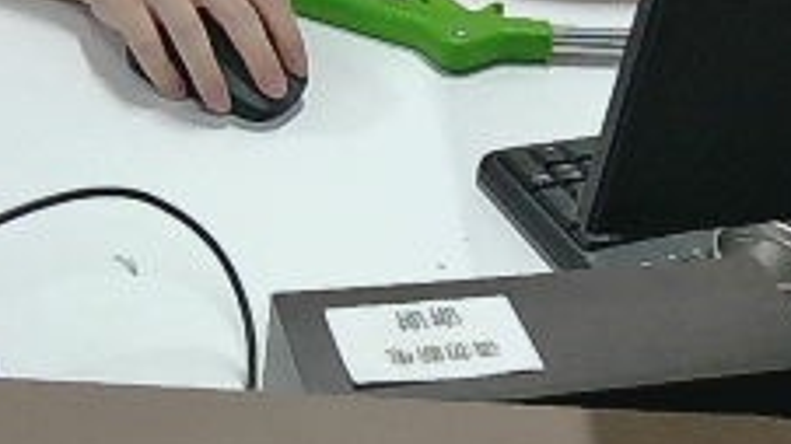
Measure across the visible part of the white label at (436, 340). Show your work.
Real size ≈ 7.9 cm
Opposite edges: (336, 348), (528, 333)
Size in pixels = √((528 − 336)² + (348 − 333)²) = 193 px
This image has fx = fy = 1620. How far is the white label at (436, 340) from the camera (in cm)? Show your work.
Depth = focal length × real size / size in pixels = 1620 × 7.9 / 193 = 66.3 cm
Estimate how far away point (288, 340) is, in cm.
63.7
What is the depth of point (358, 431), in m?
0.55
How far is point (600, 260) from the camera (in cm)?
80.6
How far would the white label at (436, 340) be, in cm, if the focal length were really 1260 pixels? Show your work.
Depth = focal length × real size / size in pixels = 1260 × 7.9 / 193 = 51.6 cm
